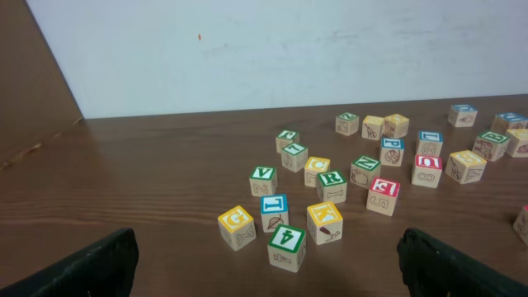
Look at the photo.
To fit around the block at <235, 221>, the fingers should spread 0.040 meters.
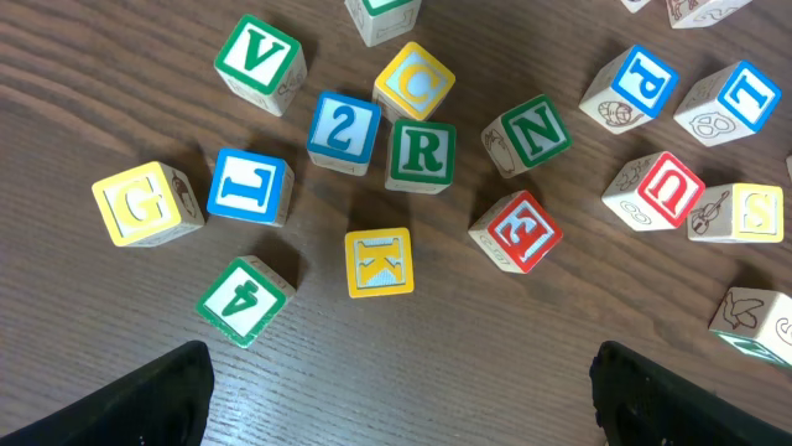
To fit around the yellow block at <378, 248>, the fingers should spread 0.029 meters.
